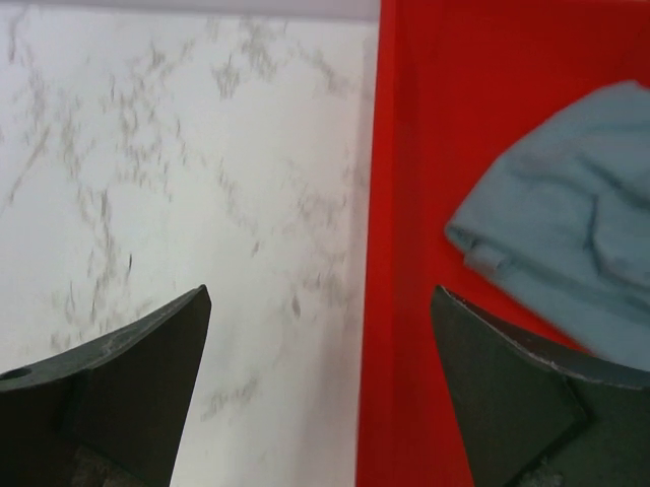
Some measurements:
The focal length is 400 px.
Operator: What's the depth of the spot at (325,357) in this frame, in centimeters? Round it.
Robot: 26 cm
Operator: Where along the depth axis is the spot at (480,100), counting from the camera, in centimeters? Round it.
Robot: 38 cm
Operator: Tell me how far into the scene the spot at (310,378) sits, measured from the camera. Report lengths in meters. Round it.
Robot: 0.25 m
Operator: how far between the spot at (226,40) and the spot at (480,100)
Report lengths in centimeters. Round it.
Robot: 27 cm
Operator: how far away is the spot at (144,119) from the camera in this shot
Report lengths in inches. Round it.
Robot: 14 in
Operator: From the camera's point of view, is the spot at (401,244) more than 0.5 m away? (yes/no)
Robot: no
